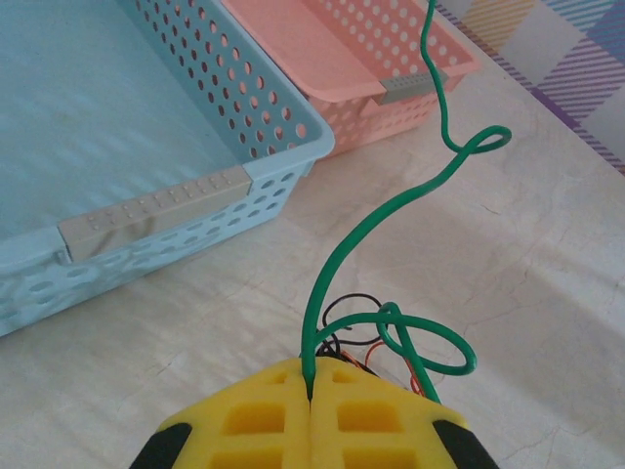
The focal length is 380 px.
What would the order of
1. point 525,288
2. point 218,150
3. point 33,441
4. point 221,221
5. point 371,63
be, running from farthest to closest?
point 371,63, point 525,288, point 218,150, point 221,221, point 33,441

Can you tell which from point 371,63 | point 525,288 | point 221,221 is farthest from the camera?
point 371,63

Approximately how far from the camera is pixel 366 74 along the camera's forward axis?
1.367 feet

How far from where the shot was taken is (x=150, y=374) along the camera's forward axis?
0.639 feet

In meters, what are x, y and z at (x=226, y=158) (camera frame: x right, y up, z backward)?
(-0.061, 0.058, -0.287)

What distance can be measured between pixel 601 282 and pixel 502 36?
45.2 centimetres

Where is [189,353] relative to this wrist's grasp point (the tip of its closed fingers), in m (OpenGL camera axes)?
(-0.064, -0.028, -0.114)

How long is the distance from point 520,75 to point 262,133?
1.828 feet

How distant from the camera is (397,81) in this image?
0.27m

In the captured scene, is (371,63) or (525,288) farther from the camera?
(371,63)

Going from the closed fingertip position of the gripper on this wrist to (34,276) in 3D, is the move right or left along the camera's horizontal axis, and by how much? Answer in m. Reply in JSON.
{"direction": "left", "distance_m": 0.110}

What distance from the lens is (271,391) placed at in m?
0.07

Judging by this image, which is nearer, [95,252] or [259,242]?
[95,252]

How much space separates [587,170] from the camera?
476mm

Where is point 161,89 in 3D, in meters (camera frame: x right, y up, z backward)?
(-0.116, 0.117, -0.304)

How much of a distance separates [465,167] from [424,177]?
61 millimetres

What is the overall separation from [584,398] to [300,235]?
0.784 ft

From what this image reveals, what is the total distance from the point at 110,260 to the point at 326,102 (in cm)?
14.9

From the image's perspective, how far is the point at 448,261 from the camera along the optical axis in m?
0.31

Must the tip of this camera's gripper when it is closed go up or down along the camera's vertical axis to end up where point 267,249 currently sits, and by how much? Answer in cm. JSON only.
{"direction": "up", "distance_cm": 2.6}

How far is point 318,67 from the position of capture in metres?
0.39

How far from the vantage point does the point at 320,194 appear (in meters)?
0.30

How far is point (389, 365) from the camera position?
0.24 metres

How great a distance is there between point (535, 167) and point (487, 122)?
3.00 inches

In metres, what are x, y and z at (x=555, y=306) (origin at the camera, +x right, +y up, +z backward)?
(0.209, -0.059, -0.320)

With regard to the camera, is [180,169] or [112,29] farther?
[112,29]

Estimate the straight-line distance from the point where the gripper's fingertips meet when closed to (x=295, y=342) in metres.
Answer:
0.14
